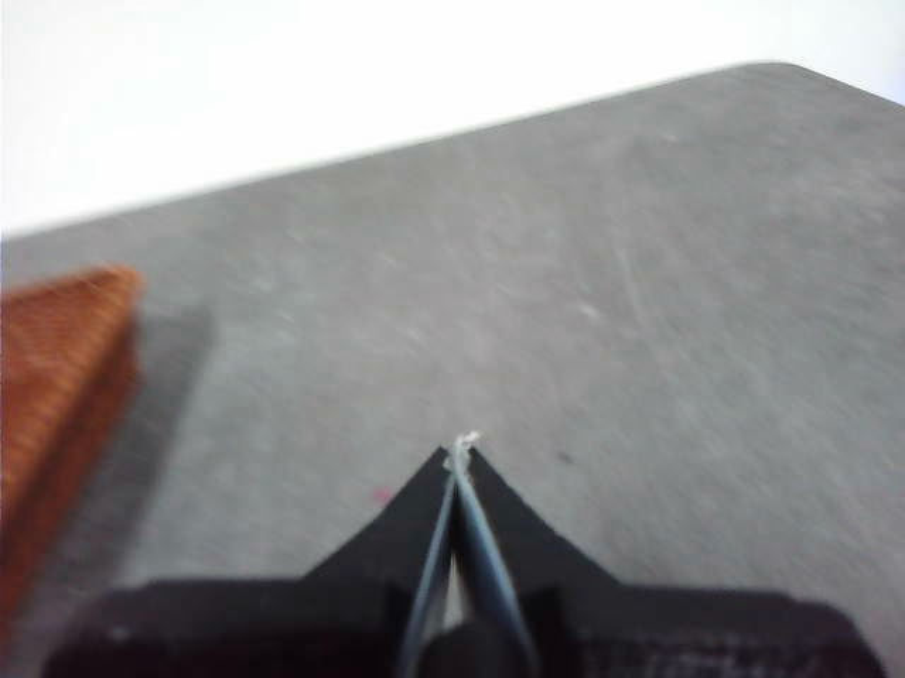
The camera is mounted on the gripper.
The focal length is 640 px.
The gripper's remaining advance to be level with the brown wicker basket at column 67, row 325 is 28.2 centimeters.
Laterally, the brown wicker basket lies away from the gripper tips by 26.0 centimeters to the left.
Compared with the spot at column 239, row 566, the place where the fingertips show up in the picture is higher.
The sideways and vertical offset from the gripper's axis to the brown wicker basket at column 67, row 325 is 26.0 centimeters to the left and 7.3 centimeters down.
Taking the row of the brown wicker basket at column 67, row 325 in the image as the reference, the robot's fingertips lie below it.
